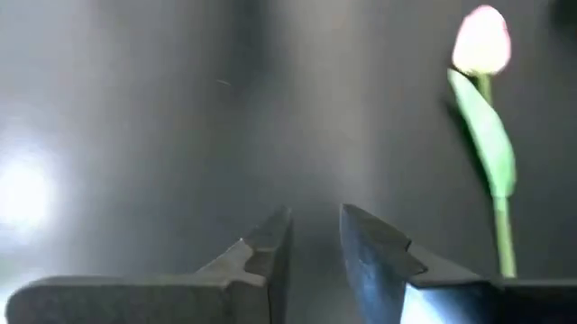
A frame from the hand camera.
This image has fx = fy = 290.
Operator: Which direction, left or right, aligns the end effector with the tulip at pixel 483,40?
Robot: I'm going with right.
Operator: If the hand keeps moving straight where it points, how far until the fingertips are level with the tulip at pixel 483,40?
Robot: Close to 14.6 cm.
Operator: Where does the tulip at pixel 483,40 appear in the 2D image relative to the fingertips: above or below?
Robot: In the 2D image, the tulip at pixel 483,40 is above the fingertips.
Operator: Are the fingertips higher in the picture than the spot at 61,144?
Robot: No.
